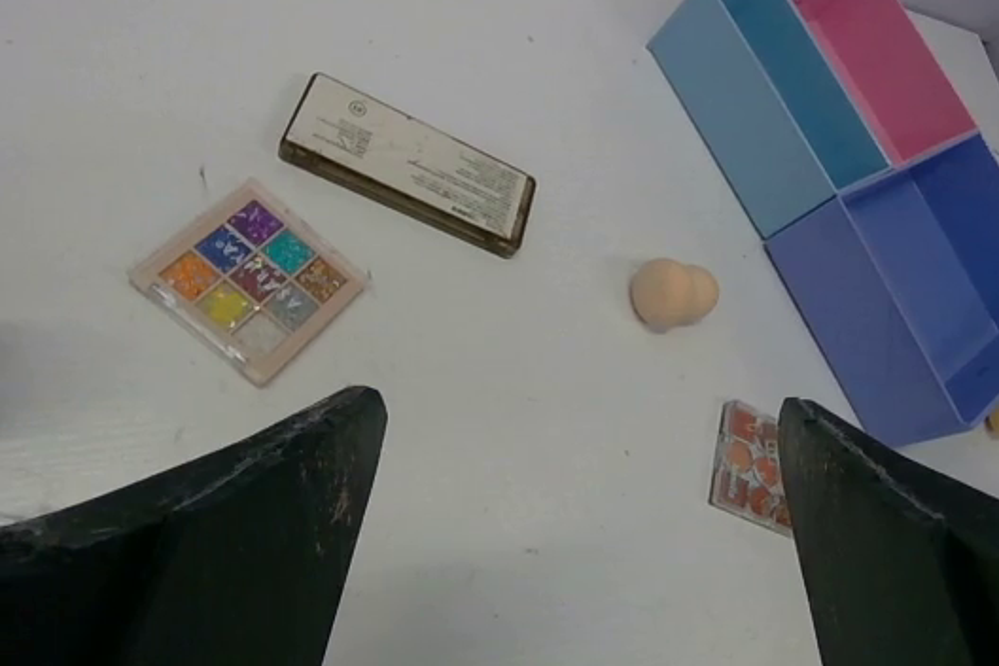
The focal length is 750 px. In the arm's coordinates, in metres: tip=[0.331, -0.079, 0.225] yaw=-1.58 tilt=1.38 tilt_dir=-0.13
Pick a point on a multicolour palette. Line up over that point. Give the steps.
Multicolour palette: pixel (248, 279)
Where the gripper would land: (337, 561)
Gap right in the image ≈ -0.060 m
Gap up in the image ≈ 0.114 m
Image right, in the arm's axes = (cos(yaw), sin(yaw)) = (cos(-1.58), sin(-1.58)) = (-0.009, -1.000)
Image up, in the arm's axes = (-sin(yaw), cos(yaw)) = (1.000, -0.009)
Move = gap right * image right + gap up * image up = -0.060 * (-0.009, -1.000) + 0.114 * (1.000, -0.009) = (0.115, 0.059) m
Goal = tip + move = (0.331, -0.079) + (0.115, 0.059) = (0.446, -0.020) m
Distance to move = sqrt(0.115^2 + 0.059^2) = 0.129 m
Already lined up (within 0.02 m)? 0.129 >= 0.02, so no
